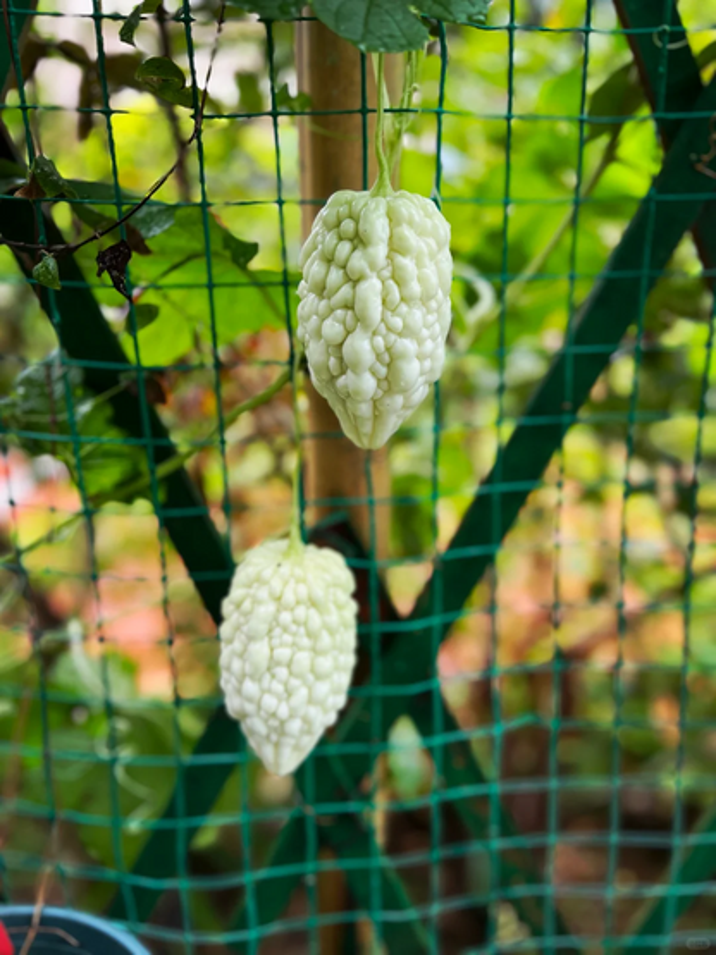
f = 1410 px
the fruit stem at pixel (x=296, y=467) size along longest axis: 9.6cm
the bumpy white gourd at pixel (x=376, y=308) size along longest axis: 9.4cm
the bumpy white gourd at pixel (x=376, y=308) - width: 5.6cm
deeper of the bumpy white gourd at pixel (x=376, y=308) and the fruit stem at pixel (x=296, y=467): the fruit stem
